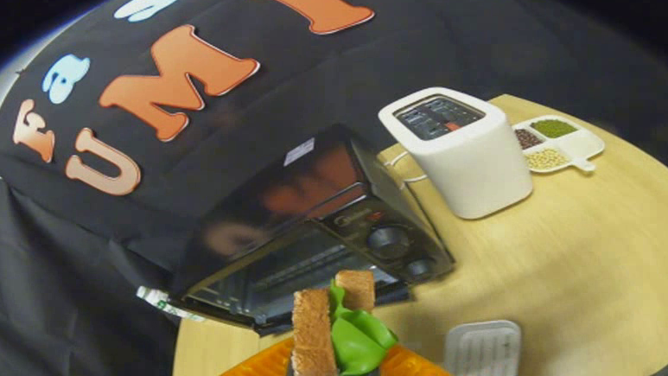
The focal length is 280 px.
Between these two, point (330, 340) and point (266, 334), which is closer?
point (330, 340)

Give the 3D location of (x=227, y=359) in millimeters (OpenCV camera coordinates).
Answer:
(-220, 383, 440)

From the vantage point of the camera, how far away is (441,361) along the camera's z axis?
0.744 feet

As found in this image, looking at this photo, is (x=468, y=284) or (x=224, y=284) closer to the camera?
(x=468, y=284)

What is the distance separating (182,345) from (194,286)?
537 mm

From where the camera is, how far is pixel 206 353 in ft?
1.635

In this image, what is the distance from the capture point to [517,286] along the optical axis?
0.790 ft

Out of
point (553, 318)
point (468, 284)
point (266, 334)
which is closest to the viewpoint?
point (553, 318)

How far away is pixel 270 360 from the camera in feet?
0.311

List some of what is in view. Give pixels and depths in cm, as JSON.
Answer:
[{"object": "toaster oven", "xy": [325, 222], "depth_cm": 23.1}, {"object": "sandwich", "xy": [334, 347], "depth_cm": 9.5}, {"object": "orange plate", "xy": [416, 373], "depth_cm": 8.1}]

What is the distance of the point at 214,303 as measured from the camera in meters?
0.387

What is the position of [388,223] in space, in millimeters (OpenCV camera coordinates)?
(46, 33, 232)

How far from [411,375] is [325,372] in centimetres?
3.4

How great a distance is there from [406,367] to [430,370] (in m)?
0.010

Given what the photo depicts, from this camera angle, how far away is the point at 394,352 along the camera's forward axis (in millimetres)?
102

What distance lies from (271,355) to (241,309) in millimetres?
383

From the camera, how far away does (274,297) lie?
440 millimetres

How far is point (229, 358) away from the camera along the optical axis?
0.438m
